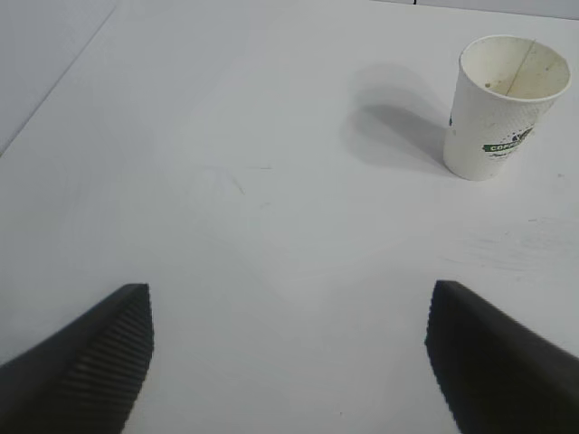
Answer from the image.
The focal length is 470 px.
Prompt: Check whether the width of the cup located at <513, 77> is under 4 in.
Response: Yes

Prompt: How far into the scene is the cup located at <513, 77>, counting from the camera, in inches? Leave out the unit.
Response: 17.4

